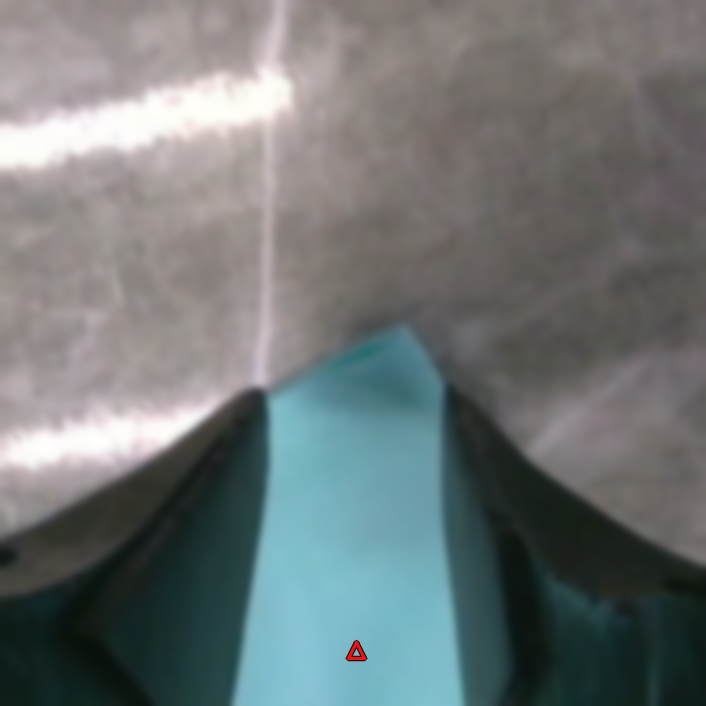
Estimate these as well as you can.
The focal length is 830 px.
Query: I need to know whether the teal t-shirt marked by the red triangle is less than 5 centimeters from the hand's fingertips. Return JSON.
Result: {"estimate": false}
